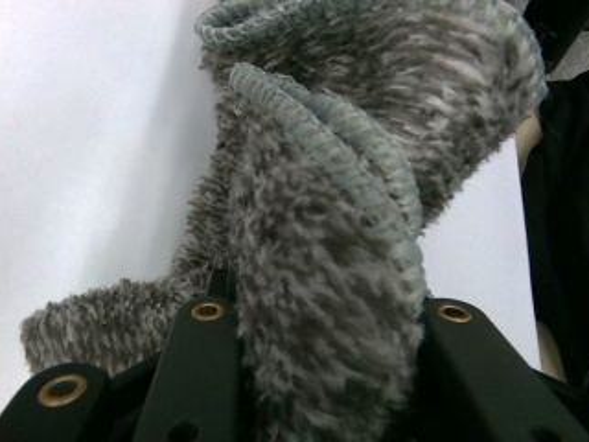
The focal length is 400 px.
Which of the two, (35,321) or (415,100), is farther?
(35,321)

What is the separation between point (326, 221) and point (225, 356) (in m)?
0.029

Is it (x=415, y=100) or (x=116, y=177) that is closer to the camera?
(x=415, y=100)

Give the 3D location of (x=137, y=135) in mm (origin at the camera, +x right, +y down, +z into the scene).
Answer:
(-80, -43, 198)

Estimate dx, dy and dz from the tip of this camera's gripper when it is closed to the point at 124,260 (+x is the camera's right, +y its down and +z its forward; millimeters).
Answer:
(-80, 10, 63)

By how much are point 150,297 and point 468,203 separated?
0.510ft

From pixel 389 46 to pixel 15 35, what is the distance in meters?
0.215

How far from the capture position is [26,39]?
0.687 feet

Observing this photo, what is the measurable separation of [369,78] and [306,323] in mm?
67

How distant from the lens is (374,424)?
6.8 centimetres

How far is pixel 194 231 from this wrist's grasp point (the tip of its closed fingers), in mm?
80

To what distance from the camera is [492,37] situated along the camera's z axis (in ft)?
0.300

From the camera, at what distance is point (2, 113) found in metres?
0.195

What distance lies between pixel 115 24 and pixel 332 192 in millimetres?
209

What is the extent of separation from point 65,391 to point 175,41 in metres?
0.205

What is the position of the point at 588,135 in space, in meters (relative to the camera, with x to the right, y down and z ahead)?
(0.213, -0.062, 0.301)

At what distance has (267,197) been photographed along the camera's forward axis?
0.266ft

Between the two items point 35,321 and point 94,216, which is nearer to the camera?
point 35,321

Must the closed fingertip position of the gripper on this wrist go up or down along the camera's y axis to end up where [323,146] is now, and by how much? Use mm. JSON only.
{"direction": "up", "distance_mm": 22}

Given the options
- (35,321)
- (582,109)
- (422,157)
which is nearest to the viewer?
(422,157)

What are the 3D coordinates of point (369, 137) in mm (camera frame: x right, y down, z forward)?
(14, -16, 78)

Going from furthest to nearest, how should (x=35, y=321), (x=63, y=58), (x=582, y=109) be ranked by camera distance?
(x=582, y=109)
(x=63, y=58)
(x=35, y=321)

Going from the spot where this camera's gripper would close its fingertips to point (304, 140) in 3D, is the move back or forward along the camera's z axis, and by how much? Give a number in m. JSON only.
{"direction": "back", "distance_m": 0.036}

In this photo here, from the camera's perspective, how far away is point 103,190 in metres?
0.187

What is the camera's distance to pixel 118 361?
0.440 ft

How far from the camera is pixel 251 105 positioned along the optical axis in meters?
0.092

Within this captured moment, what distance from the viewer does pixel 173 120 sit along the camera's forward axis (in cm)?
20.2
